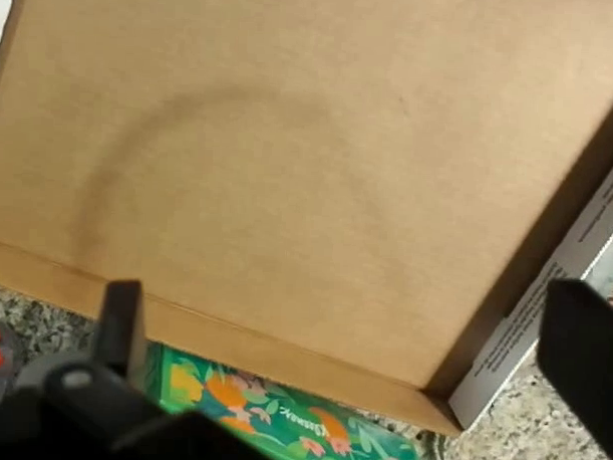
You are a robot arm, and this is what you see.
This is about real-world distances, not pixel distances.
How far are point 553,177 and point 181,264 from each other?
Point 553,177 and point 181,264 are 25.0 centimeters apart.

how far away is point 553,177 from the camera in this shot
Looking through the camera, point 553,177 is about 50.4 centimeters away.

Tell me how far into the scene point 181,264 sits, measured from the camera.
The depth of point 181,264 is 49.4 centimeters.

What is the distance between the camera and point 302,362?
Point 302,362 has a depth from the camera of 53.0 centimeters.

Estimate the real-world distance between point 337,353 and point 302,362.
The 3D distance between point 337,353 and point 302,362 comes to 2.7 centimeters.

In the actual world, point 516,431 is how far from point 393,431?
Measured in 3D, the distance from point 516,431 to point 393,431 is 9.8 centimeters.

